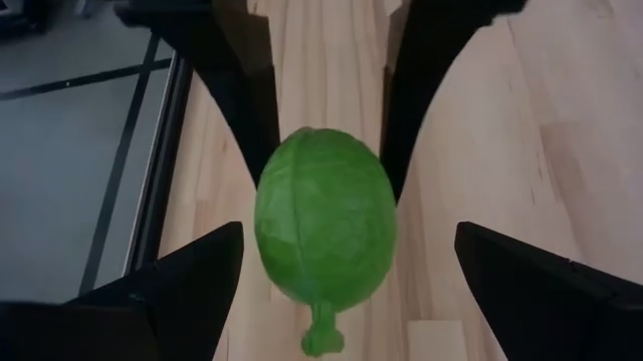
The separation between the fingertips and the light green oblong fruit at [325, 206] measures 1.0in.
